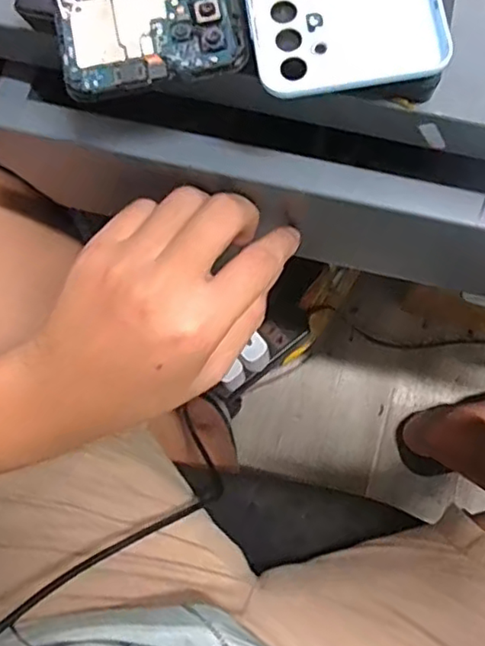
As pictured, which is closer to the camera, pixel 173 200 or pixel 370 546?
pixel 173 200

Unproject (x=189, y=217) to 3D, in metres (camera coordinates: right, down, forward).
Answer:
(-0.026, -0.053, 0.301)

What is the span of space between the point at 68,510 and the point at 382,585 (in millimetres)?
236

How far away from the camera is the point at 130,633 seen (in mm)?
411

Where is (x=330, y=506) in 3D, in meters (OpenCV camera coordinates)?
(0.082, 0.166, 0.555)

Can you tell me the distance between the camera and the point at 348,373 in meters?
0.949

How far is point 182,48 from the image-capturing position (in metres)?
0.235

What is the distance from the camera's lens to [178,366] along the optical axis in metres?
0.302

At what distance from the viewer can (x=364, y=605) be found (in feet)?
1.463

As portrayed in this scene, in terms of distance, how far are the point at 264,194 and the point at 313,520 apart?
0.371m

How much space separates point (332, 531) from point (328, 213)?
372 mm

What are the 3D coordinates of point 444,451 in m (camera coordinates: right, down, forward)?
(0.270, 0.171, 0.787)

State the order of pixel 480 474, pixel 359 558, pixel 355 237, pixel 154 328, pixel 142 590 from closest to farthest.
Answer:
1. pixel 154 328
2. pixel 142 590
3. pixel 359 558
4. pixel 480 474
5. pixel 355 237

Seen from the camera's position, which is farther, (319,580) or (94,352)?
(319,580)

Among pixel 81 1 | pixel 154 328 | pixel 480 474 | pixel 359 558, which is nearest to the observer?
pixel 81 1

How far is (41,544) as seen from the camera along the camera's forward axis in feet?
1.467

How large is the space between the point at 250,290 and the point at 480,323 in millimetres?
718

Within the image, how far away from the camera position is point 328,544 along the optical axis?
1.784 feet

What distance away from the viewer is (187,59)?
23.4cm

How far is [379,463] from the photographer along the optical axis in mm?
921

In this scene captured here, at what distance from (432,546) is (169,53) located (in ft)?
1.340

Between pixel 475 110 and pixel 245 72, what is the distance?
99mm

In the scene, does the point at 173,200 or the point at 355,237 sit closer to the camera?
the point at 173,200
